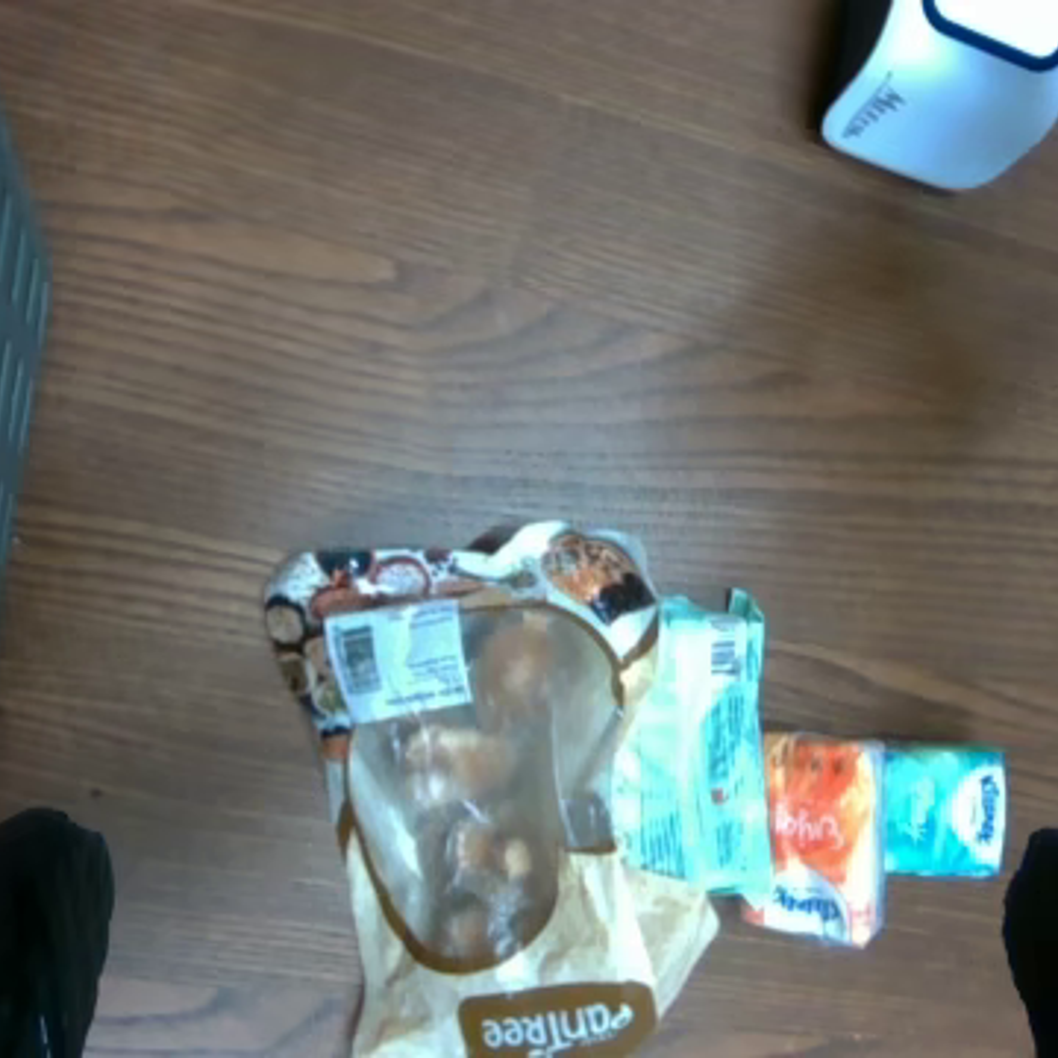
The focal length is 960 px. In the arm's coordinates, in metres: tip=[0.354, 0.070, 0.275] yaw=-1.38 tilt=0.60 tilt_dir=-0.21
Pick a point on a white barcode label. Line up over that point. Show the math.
White barcode label: at (401, 665)
Where the gripper would land: (360, 689)
Gap right in the image ≈ 0.013 m
Gap up in the image ≈ 0.009 m
Image right, in the arm's axes = (cos(yaw), sin(yaw)) = (cos(-1.38), sin(-1.38)) = (0.190, -0.982)
Image up, in the arm's axes = (-sin(yaw), cos(yaw)) = (0.982, 0.190)
Move = gap right × image right + gap up × image up = 0.013 × (0.190, -0.982) + 0.009 × (0.982, 0.190) = (0.011, -0.011) m
New position = tip + move = (0.354, 0.070) + (0.011, -0.011) = (0.365, 0.059) m
Length of the move = √(0.011² + (-0.011)²) = 0.016 m
Lined up already (within 0.02 m)? 0.016 < 0.02, so yes
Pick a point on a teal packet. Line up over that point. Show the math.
Teal packet: at (947, 794)
Where the gripper would land: (360, 689)
Gap right in the image ≈ 0.243 m
Gap up in the image ≈ -0.047 m
Image right, in the arm's axes = (cos(yaw), sin(yaw)) = (cos(-1.38), sin(-1.38)) = (0.190, -0.982)
Image up, in the arm's axes = (-sin(yaw), cos(yaw)) = (0.982, 0.190)
Move = gap right × image right + gap up × image up = 0.243 × (0.190, -0.982) + (-0.047) × (0.982, 0.190) = (0.000, -0.248) m
New position = tip + move = (0.354, 0.070) + (0.000, -0.248) = (0.354, -0.178) m
Length of the move = √(0.000² + (-0.248)²) = 0.248 m
Lined up already (within 0.02 m)? 0.248 ≥ 0.02, so no
